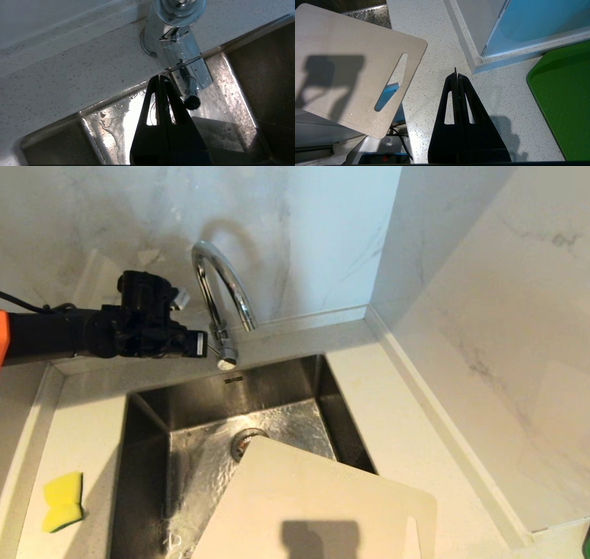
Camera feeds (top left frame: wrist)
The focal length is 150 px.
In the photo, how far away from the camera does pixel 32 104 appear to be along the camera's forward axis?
0.250 meters

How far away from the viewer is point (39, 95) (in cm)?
25.1

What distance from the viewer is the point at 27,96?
24.9 centimetres

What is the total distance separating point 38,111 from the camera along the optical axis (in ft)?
0.825

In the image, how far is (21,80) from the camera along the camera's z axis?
9.73 inches

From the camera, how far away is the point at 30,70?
0.810ft

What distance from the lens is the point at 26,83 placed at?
0.249m
